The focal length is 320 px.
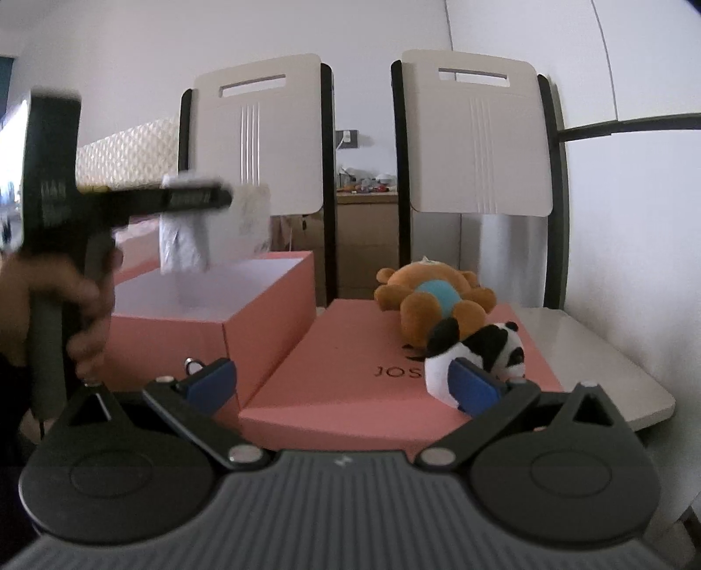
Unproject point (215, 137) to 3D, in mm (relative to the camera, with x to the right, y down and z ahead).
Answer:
(-258, -299, 592)

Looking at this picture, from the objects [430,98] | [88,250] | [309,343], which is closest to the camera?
[88,250]

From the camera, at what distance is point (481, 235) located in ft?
3.747

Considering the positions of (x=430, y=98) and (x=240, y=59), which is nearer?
(x=430, y=98)

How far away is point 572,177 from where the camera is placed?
1.617 feet

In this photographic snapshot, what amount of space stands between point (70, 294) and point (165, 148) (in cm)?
153.3

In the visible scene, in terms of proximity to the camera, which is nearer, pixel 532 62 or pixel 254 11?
pixel 532 62

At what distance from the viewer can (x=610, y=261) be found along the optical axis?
39.8 centimetres

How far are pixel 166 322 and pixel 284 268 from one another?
31.5 centimetres

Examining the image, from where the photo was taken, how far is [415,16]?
3.715 feet

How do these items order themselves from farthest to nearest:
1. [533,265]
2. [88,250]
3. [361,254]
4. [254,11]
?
[254,11] > [361,254] > [533,265] > [88,250]

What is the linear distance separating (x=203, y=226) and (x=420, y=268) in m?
0.324

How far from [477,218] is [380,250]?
44.8 centimetres

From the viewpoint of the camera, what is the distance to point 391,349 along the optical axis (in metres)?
0.379

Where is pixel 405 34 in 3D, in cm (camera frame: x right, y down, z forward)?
(29.8, -114.7, 117.1)

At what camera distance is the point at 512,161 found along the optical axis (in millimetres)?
526

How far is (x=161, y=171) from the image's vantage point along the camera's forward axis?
1.347m

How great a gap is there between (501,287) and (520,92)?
61.6cm

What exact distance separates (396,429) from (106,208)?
0.251 m

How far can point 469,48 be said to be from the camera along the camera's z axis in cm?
95.3

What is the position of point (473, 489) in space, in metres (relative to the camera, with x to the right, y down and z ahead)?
(0.023, 0.035, 0.045)

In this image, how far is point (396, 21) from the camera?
1.152m

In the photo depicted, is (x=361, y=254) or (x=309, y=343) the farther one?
(x=361, y=254)
